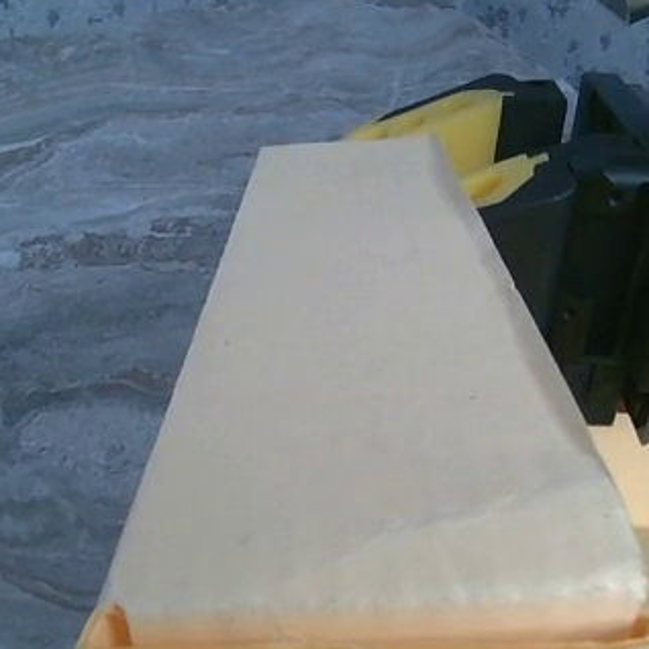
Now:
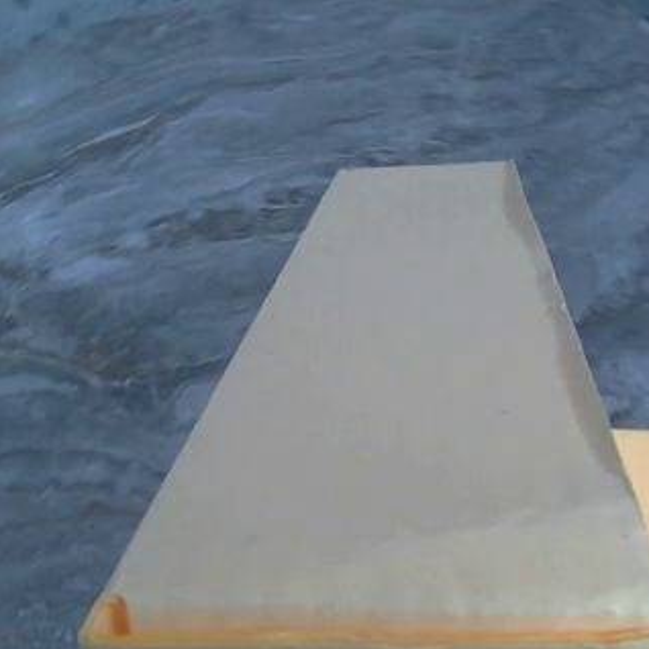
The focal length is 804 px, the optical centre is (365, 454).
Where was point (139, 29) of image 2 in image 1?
[45, 49]
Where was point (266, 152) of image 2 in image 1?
[159, 179]
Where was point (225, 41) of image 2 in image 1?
[133, 68]
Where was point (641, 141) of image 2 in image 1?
hidden
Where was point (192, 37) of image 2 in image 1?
[100, 61]
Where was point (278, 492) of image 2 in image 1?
moved
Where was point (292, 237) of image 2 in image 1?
[177, 263]
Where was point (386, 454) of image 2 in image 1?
moved
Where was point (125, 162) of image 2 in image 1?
[8, 179]
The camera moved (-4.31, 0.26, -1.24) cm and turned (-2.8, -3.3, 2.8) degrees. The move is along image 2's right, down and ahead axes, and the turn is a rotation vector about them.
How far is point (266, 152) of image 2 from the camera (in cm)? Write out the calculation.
Same point in image 1: (159, 179)
Lens distortion: small
With the camera's turn undone = (159, 179) rotated by (2.8, 3.3, -2.8) degrees = (190, 148)
Parallax in x = 190 - 266 = -76 px
Pixels from centre = 190 - 365 = -175 px
Depth = (focal length × move right - pixels from centre × move ahead) / parallax = (804 × (-4.31) - (-175) × (-1.24)) / (-76) = (-3465.24 - 217) / (-76) = -3682.24 / (-76) = 48.5 cm
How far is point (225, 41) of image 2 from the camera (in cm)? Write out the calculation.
Same point in image 1: (133, 68)
Lens distortion: small
With the camera's turn undone = (133, 68) rotated by (2.8, 3.3, -2.8) degrees = (158, 36)
Parallax in x = 158 - 225 = -67 px
Pixels from centre = 158 - 365 = -207 px
Depth = (focal length × move right - pixels from centre × move ahead) / parallax = (804 × (-4.31) - (-207) × (-1.24)) / (-67) = (-3465.24 - 256.68) / (-67) = -3721.92 / (-67) = 55.6 cm
